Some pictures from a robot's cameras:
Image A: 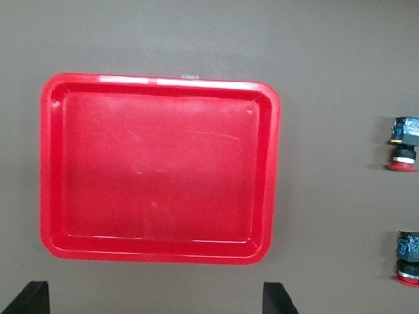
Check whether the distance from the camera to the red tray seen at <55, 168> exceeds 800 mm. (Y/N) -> N
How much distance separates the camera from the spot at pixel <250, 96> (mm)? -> 527
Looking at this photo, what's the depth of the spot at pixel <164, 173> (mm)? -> 536
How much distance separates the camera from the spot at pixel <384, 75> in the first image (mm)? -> 556
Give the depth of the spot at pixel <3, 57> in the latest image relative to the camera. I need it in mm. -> 492
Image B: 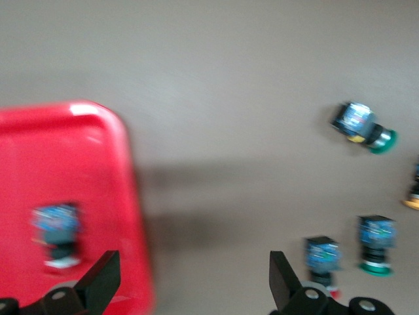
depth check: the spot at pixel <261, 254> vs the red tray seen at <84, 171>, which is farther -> spot at pixel <261, 254>
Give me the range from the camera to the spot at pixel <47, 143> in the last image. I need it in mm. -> 286
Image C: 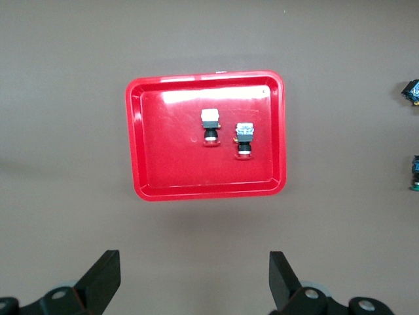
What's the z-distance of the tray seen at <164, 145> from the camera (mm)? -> 570
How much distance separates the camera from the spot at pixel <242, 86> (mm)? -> 551
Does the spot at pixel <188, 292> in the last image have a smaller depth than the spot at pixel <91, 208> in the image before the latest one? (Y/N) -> N
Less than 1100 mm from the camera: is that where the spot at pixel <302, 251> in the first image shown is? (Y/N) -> Y
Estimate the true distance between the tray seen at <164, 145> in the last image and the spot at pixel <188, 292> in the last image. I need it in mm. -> 363
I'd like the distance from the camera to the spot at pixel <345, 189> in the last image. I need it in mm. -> 581
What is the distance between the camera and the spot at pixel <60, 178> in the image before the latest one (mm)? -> 293
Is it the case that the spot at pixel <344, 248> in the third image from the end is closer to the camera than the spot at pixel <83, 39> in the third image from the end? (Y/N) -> N
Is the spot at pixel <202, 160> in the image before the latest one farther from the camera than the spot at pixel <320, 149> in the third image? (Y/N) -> N
